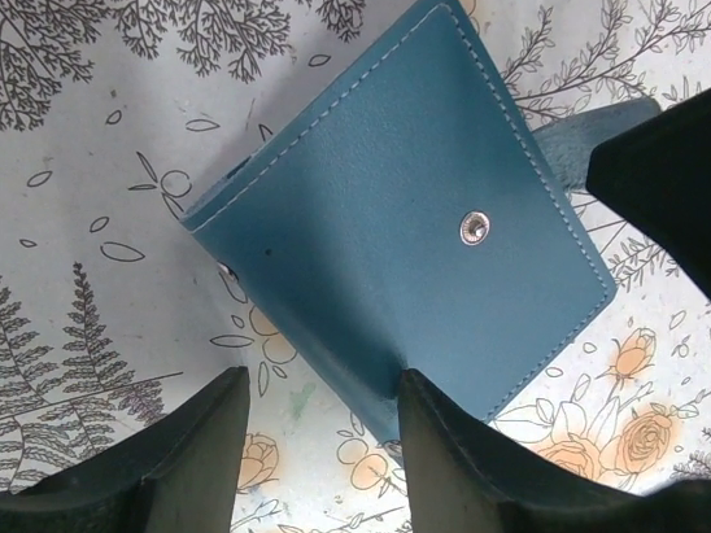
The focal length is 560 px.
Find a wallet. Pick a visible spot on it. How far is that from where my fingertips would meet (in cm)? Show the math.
Where the fingertips would meet: at (324, 378), depth ≈ 14.9 cm
Wallet: at (392, 230), depth ≈ 13.4 cm
Forward = object depth - fingertip depth = 13.4 - 14.9 = -1.5 cm
Right of the fingertips ≈ 1.7 cm
Down from the fingertips ≈ -3.7 cm
Straight-line distance = √(forward² + right² + down²) = √((-1.5)² + 1.7² + (-3.7)²) = 4.3 cm
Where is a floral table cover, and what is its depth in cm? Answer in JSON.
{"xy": [14, 123], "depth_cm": 11.9}
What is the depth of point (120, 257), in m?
0.133
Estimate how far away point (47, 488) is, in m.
0.071
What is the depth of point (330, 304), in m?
0.135
